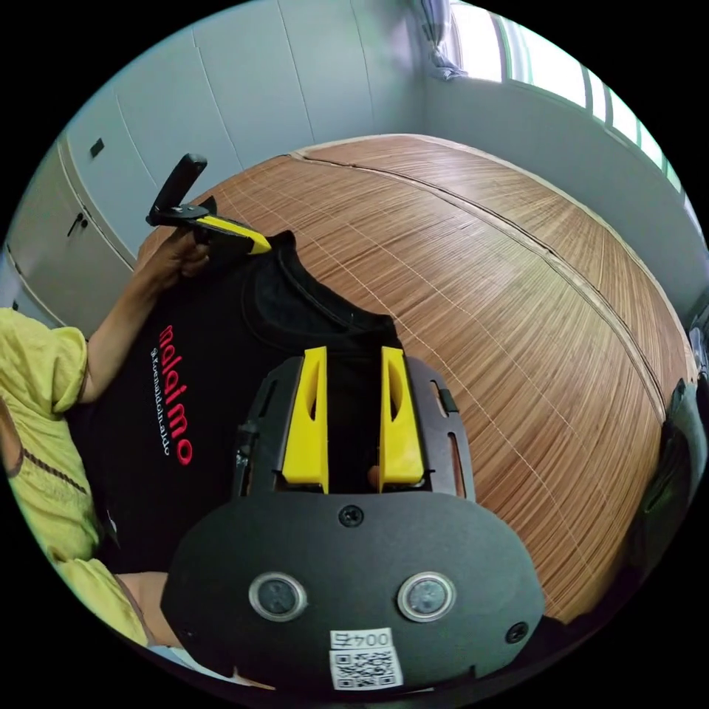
[request] hey which is further back, the spot at pixel (x=335, y=459) or the spot at pixel (x=193, y=292)
[A] the spot at pixel (x=193, y=292) [B] the spot at pixel (x=335, y=459)
[reply] [A]
[request] Need the farther of the spot at pixel (x=182, y=410) and the spot at pixel (x=354, y=450) from the camera.
[A] the spot at pixel (x=182, y=410) [B] the spot at pixel (x=354, y=450)
[reply] [A]
[request] What's the camera-distance offset of the spot at pixel (x=249, y=269) beyond the spot at pixel (x=240, y=410)?
[A] 4.4 centimeters [B] 8.5 centimeters
[reply] [B]
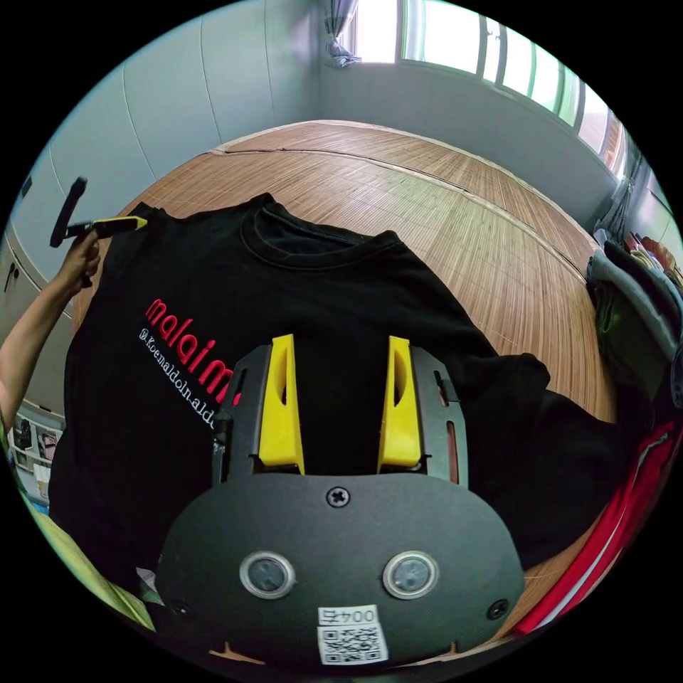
[request] hey which is further back, the spot at pixel (x=198, y=367) or the spot at pixel (x=302, y=240)
[A] the spot at pixel (x=302, y=240) [B] the spot at pixel (x=198, y=367)
[reply] [A]
[request] Need the farther of the spot at pixel (x=452, y=220) and the spot at pixel (x=324, y=352) from the camera.
[A] the spot at pixel (x=452, y=220) [B] the spot at pixel (x=324, y=352)
[reply] [A]
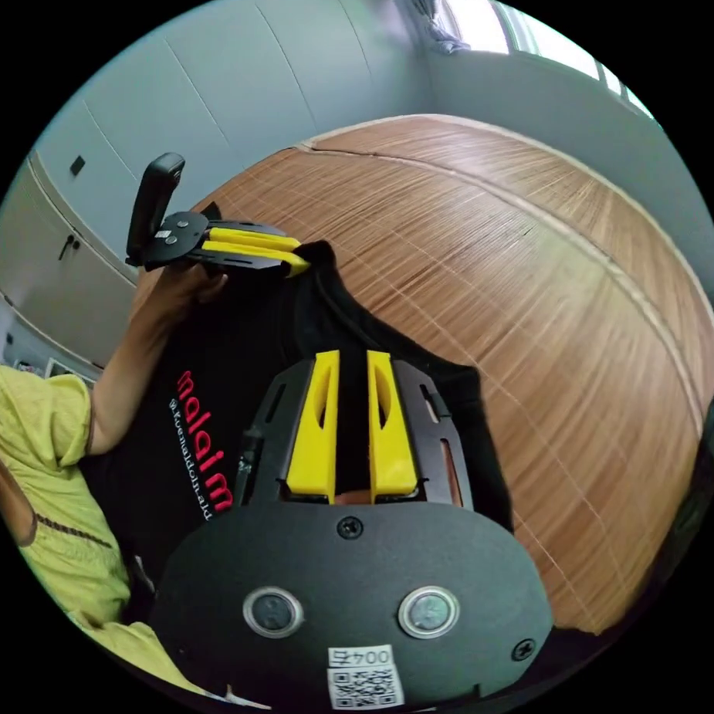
[request] hey which is further back, the spot at pixel (x=522, y=290) or the spot at pixel (x=173, y=370)
[A] the spot at pixel (x=173, y=370) [B] the spot at pixel (x=522, y=290)
[reply] [A]
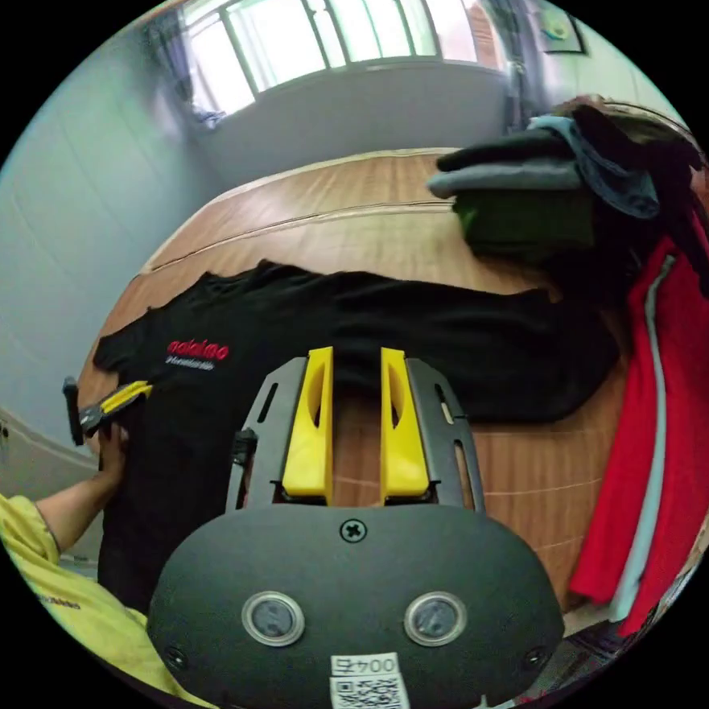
[request] hey which is further back, the spot at pixel (x=487, y=286) or the spot at pixel (x=414, y=266)
[A] the spot at pixel (x=487, y=286) [B] the spot at pixel (x=414, y=266)
[reply] [B]
